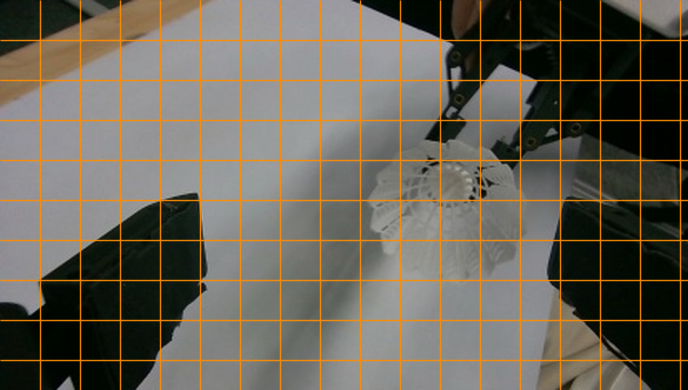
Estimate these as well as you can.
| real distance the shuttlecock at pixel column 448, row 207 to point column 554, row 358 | 10.1 inches |
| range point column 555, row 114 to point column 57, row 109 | 15.9 inches |
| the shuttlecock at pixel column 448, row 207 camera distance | 6.6 inches |
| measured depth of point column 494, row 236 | 6.0 inches |
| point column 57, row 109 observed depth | 12.8 inches |
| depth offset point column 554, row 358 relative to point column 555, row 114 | 5.4 inches |
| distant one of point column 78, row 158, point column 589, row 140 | point column 589, row 140 |
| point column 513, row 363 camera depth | 10.1 inches |
